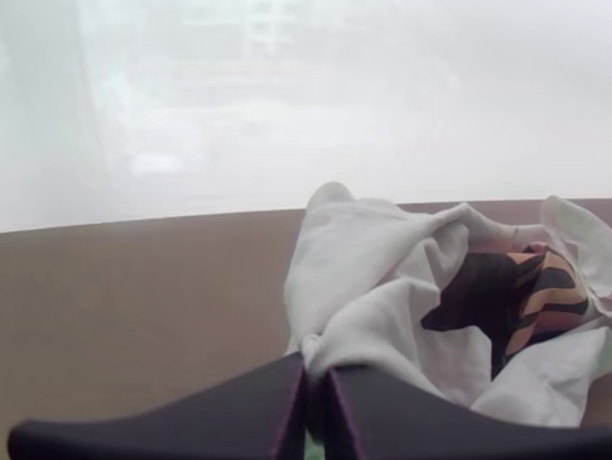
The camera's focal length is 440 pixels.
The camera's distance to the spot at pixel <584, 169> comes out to 0.719 meters.
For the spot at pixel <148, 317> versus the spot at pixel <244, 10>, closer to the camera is the spot at pixel <148, 317>.
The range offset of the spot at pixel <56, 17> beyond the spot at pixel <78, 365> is 0.098 meters.
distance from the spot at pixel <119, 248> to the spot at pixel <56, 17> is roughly 0.273 meters
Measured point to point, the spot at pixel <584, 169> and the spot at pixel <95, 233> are 0.825 meters apart.
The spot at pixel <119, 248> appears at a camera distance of 0.335 meters.
